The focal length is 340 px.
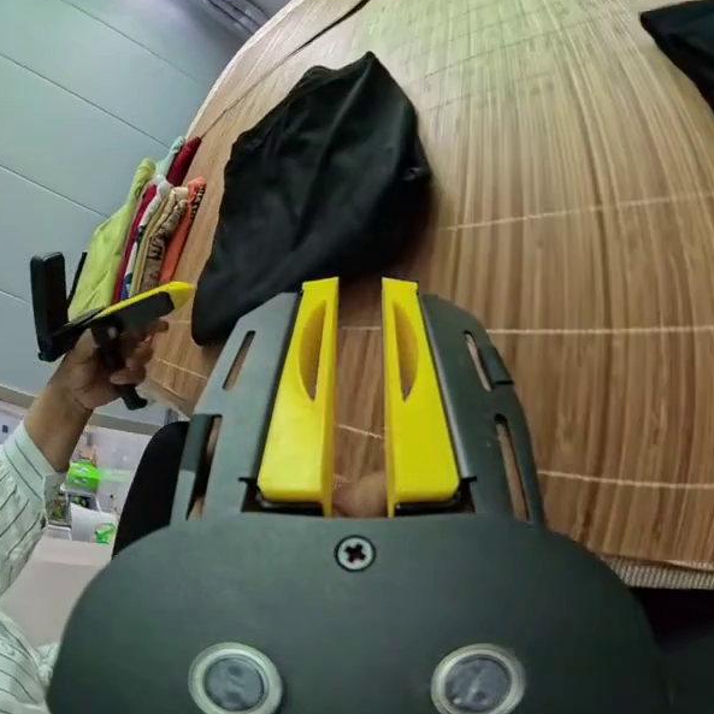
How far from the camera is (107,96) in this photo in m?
1.153

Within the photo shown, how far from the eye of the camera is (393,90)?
0.883 feet

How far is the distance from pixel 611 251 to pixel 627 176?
49 millimetres

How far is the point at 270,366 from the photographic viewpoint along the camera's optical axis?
8.6cm

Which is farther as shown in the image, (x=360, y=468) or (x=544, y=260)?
(x=360, y=468)

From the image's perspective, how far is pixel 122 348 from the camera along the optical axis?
1.016 ft

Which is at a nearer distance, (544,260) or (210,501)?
(210,501)

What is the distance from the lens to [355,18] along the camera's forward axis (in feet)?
1.358

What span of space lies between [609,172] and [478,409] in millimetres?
173

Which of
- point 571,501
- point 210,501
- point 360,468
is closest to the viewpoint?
point 210,501

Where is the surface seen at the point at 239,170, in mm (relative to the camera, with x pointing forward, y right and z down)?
(406, -169, -255)

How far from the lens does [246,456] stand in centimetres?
6.9

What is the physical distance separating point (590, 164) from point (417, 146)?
0.137m

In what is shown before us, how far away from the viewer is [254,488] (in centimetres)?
6.7

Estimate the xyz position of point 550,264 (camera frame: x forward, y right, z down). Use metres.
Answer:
(0.158, 0.105, -0.047)

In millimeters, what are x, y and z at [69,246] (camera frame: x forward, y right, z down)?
(1243, -1434, -478)

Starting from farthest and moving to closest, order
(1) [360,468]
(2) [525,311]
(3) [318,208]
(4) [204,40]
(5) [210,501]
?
(4) [204,40] > (3) [318,208] > (1) [360,468] > (2) [525,311] > (5) [210,501]

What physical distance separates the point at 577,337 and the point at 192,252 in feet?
2.020

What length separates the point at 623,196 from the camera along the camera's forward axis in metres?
0.133

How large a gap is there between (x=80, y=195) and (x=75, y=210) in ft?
0.261

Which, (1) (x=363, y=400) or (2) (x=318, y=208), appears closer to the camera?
(1) (x=363, y=400)

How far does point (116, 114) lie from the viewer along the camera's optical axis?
48.13 inches

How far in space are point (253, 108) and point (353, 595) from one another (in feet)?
2.712
